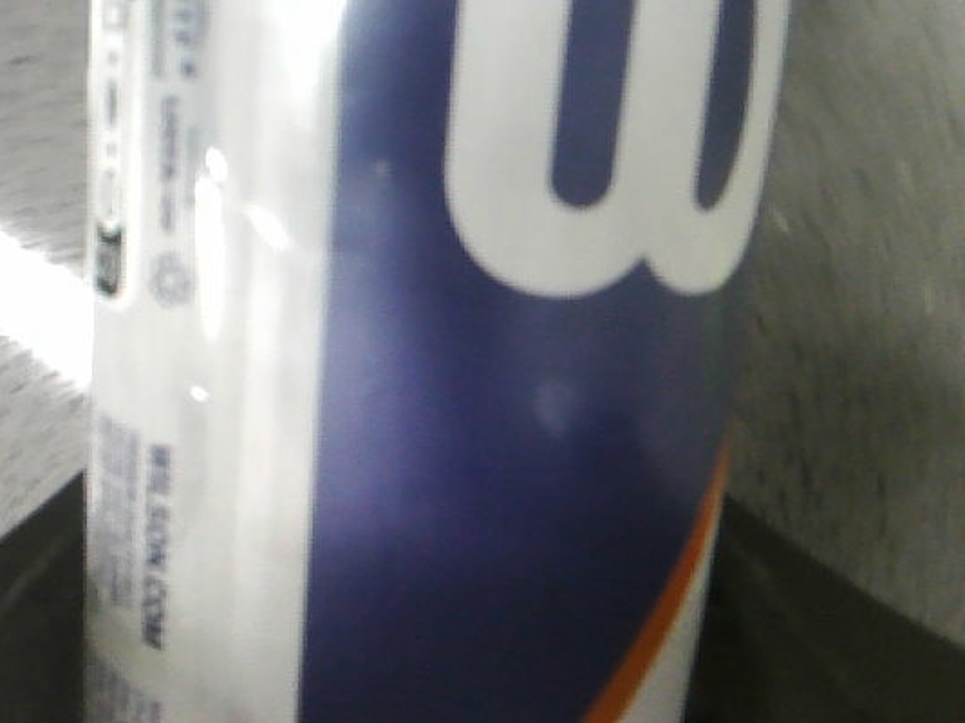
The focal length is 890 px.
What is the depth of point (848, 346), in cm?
20.4
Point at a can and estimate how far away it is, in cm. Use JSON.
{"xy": [432, 112], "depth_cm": 6.5}
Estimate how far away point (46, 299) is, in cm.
21.2
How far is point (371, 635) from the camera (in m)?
0.072
